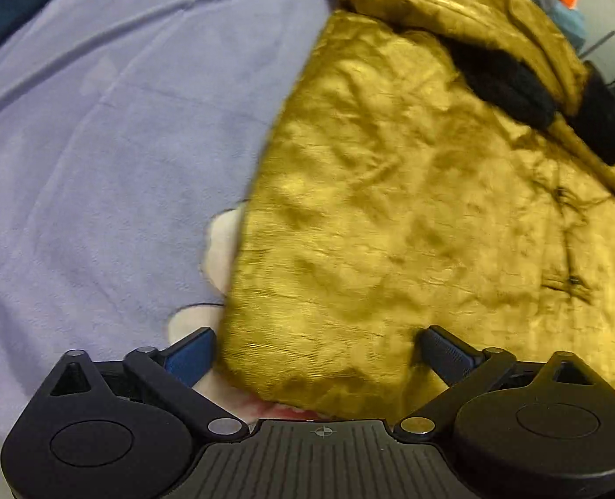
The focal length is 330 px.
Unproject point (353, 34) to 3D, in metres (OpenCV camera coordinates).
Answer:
(0.032, -0.157, 0.201)

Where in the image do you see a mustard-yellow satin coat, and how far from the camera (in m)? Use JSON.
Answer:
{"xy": [418, 200], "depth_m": 0.173}

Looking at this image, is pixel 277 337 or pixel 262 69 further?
pixel 262 69

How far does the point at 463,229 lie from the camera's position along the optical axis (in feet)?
0.579

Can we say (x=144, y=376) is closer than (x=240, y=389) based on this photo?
Yes

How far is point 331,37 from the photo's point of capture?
0.206 m

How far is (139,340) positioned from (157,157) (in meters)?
0.095

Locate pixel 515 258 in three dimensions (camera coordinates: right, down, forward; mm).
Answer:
(134, 6, 182)

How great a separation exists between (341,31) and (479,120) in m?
0.124

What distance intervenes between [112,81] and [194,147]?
0.273 ft

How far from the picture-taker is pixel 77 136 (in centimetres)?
14.9

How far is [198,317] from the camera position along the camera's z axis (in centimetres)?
14.7

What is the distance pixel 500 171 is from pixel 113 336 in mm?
255

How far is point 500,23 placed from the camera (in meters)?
0.214

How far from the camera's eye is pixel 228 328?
0.132 m

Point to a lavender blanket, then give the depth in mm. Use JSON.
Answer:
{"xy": [111, 152], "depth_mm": 153}

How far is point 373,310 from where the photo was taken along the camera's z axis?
0.484 feet

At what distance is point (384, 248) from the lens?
15.8 cm

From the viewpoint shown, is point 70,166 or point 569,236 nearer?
point 70,166
